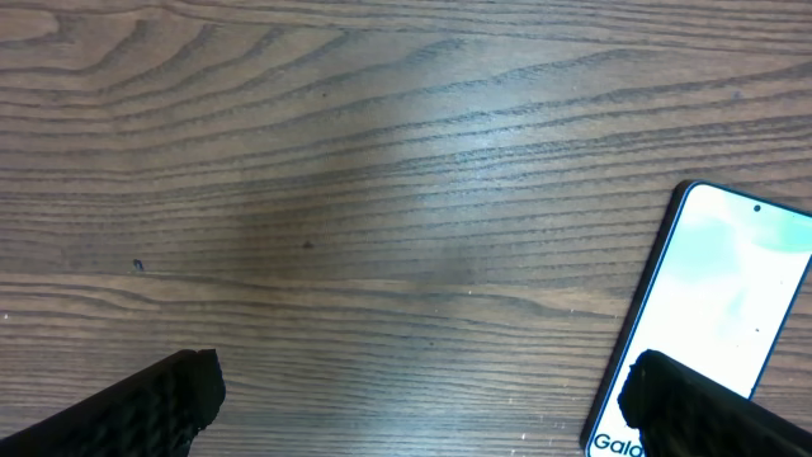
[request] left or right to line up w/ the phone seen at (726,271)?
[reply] right
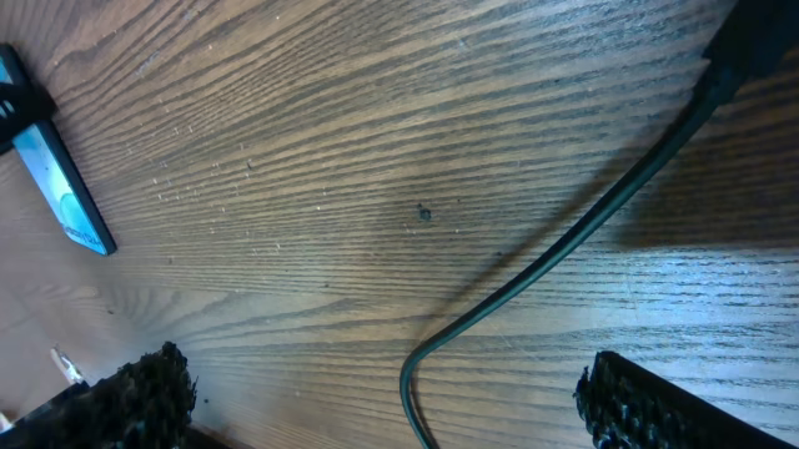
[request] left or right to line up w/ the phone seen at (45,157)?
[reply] left
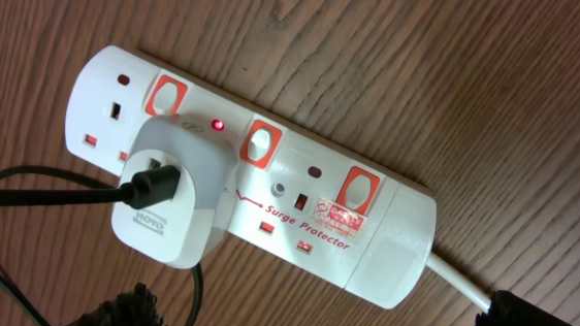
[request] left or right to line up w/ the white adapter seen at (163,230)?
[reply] left
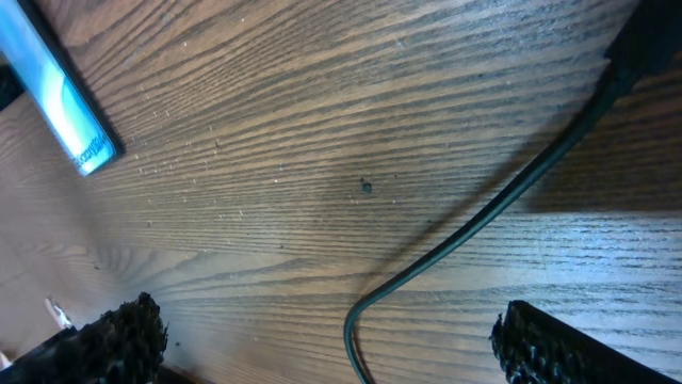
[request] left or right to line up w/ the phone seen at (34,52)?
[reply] left
